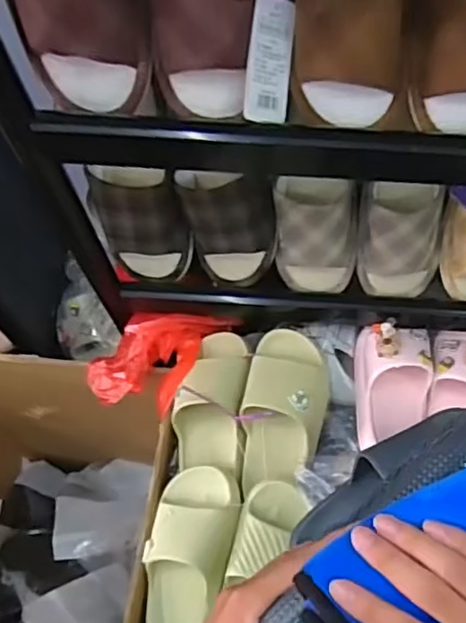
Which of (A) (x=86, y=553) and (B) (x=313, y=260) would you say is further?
(A) (x=86, y=553)

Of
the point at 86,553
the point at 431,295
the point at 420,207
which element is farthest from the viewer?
the point at 86,553

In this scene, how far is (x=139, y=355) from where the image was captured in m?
0.825

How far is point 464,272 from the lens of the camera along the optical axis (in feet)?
2.458

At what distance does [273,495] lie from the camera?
724mm

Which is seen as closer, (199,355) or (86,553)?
(199,355)

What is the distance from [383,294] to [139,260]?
31.6 cm

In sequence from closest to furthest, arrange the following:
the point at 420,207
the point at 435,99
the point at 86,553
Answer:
the point at 435,99
the point at 420,207
the point at 86,553

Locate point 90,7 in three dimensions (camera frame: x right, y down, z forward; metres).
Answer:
(-0.105, -0.229, 0.558)

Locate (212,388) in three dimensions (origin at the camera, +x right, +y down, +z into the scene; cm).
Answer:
(-2.4, 10.0, 78.5)

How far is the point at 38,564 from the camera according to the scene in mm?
1158

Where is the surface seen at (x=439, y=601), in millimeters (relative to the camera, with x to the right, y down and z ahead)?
(118, 165, 315)

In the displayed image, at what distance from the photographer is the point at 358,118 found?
1.900 ft

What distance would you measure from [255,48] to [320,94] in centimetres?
6.6

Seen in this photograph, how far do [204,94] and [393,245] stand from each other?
0.876 ft

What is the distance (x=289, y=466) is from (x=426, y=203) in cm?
35.5

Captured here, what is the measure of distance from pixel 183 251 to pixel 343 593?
0.554 meters

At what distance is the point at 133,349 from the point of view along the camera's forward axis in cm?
82.2

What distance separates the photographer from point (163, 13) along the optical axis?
55.2 centimetres

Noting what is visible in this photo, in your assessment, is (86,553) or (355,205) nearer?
(355,205)

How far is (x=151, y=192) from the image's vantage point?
75.8 cm

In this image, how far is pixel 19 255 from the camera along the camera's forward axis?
1003 mm

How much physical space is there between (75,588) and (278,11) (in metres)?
0.935
